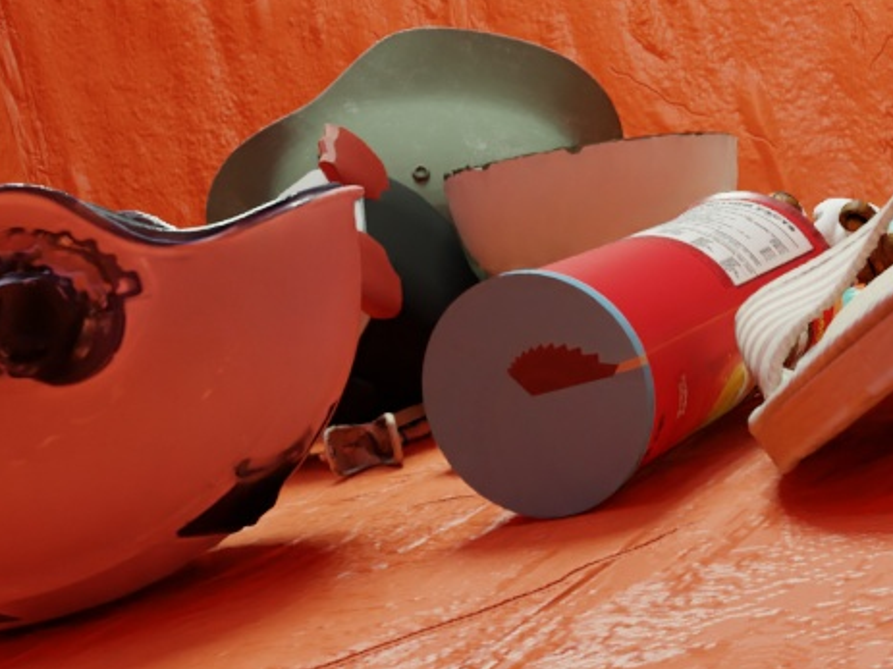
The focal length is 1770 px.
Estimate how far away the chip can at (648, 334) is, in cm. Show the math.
Edges: (451, 469), (805, 214)
Physical span across the view ≈ 16.3 cm
Span in the image = sqrt((805 - 451)^2 + (469 - 214)^2) = 436 px
Distance = focal length * physical span / span in the image = 1770 * 16.3 / 436 = 66.2 cm
